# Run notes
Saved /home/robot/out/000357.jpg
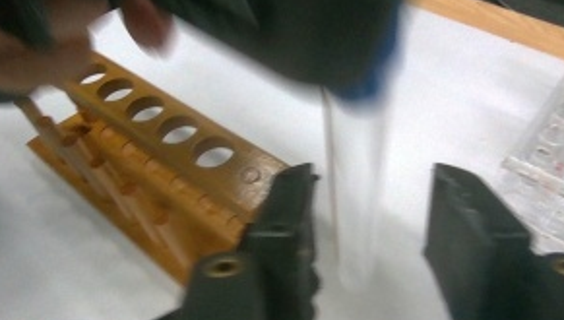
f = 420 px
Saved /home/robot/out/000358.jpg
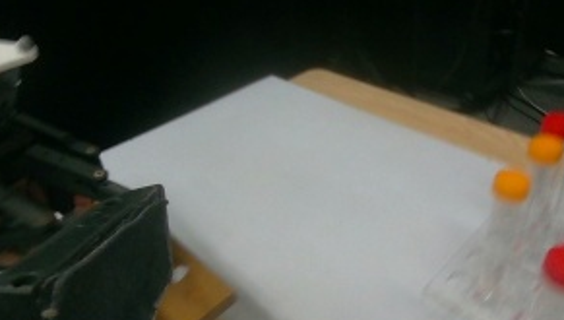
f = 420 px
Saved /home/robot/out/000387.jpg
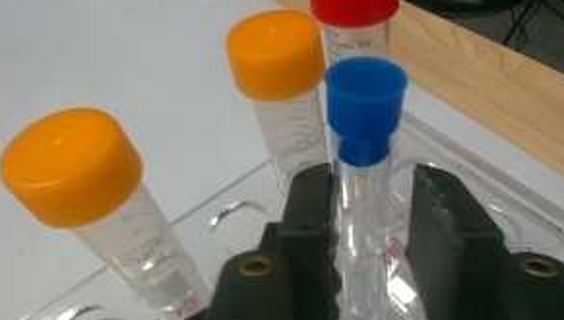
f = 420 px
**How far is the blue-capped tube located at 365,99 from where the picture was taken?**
roughly 6.6 centimeters

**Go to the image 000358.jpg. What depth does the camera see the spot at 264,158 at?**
roughly 52.1 centimeters

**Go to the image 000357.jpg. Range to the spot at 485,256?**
roughly 7.2 centimeters

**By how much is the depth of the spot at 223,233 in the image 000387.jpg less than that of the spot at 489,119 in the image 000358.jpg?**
140.7 centimeters

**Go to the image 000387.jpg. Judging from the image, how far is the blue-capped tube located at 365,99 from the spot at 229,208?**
roughly 16.2 centimeters

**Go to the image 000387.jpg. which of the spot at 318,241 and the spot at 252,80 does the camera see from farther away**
the spot at 252,80

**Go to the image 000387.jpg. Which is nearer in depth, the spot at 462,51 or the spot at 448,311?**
the spot at 448,311

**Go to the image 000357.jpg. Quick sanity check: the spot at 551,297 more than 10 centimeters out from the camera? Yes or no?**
no

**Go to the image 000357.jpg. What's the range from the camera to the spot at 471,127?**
roughly 34.0 centimeters

